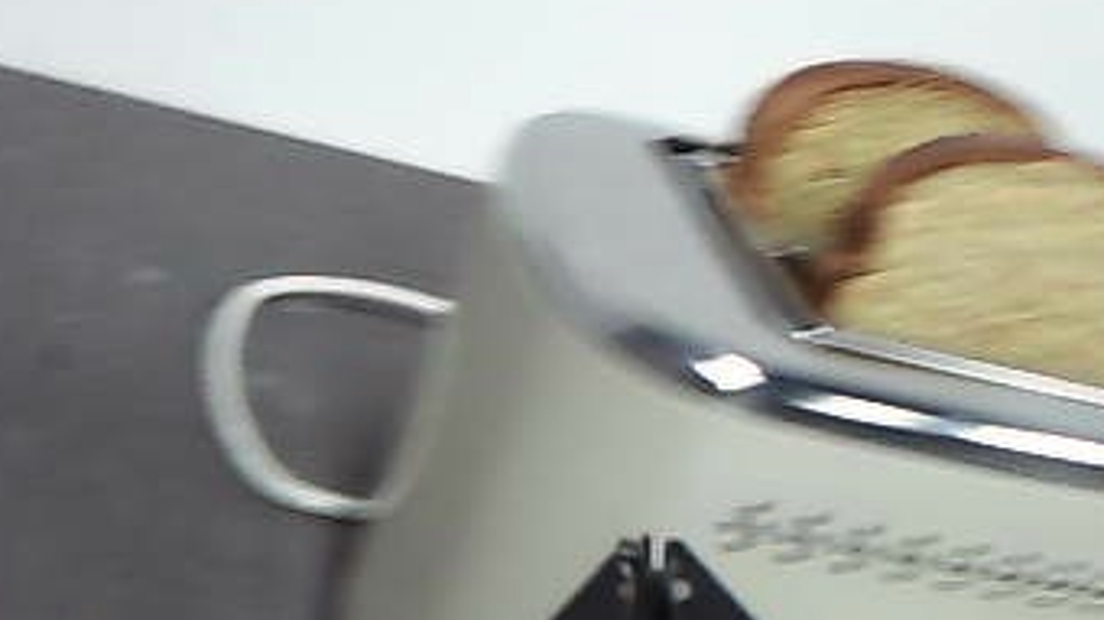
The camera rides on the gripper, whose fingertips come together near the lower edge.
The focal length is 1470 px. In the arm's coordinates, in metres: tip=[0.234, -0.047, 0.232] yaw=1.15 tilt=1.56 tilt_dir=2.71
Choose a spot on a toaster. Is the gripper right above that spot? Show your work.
Toaster: at (888, 585)
Spot straight below the gripper: below the image
Error right in the image ~ 0.084 m
Error up in the image ~ 0.164 m
Image right, in the arm's axes = (cos(yaw), sin(yaw)) = (cos(1.15), sin(1.15)) = (0.408, 0.913)
Image up, in the arm's axes = (-sin(yaw), cos(yaw)) = (-0.913, 0.408)
Move = error right * image right + error up * image up = 0.084 * (0.408, 0.913) + 0.164 * (-0.913, 0.408) = (-0.115, 0.144) m
Target = tip + move = (0.234, -0.047) + (-0.115, 0.144) = (0.119, 0.097) m
Distance to move = sqrt((-0.115)**2 + 0.144**2) = 0.184 m
Lined up (within 0.02 m)? 0.184 >= 0.02, so no
